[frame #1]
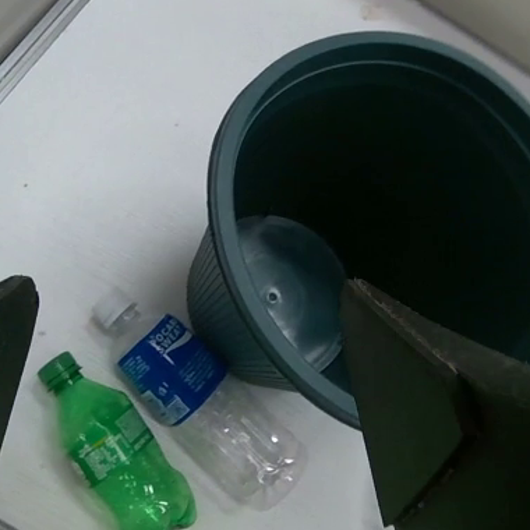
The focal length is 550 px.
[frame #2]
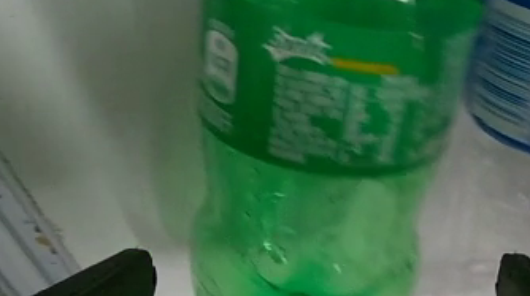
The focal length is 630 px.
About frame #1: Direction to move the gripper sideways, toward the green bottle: left.
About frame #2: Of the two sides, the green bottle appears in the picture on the right.
